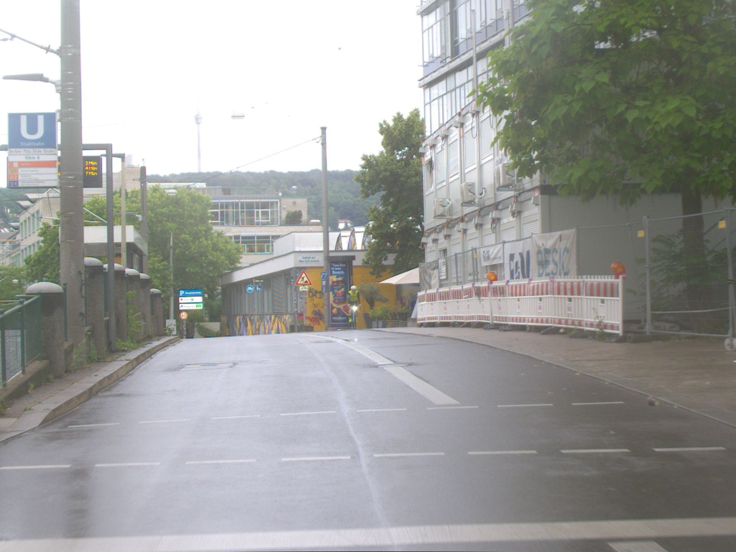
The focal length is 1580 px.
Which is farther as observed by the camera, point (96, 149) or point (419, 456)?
point (96, 149)

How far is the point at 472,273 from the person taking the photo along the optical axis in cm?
4320

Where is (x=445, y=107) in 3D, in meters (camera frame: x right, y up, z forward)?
(3.70, 7.96, 75.08)

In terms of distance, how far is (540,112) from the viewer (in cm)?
2773

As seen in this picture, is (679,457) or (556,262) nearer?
(679,457)

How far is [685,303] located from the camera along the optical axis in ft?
91.7

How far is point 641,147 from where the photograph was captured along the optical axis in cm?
2743

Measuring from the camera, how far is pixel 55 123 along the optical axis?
921 inches

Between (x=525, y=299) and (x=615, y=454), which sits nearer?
(x=615, y=454)

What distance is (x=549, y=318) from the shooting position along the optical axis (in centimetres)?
3201

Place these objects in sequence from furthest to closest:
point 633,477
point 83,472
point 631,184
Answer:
point 631,184, point 83,472, point 633,477

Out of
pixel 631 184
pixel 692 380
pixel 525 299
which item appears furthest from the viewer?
pixel 525 299

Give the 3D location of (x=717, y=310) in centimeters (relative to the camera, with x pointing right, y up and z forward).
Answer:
(610, -59, 2752)

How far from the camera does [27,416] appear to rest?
16.0 m

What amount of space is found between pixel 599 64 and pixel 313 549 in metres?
19.9

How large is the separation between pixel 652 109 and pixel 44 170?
386 inches

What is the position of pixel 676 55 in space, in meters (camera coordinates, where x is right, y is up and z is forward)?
(5.89, 4.19, 30.13)

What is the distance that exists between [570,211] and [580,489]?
22844mm

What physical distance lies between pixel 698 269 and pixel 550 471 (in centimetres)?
2267

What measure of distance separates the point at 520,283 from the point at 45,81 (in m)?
14.4

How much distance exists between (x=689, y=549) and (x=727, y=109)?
66.0 feet

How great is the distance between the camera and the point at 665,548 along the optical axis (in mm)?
8074

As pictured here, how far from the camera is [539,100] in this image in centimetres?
2753
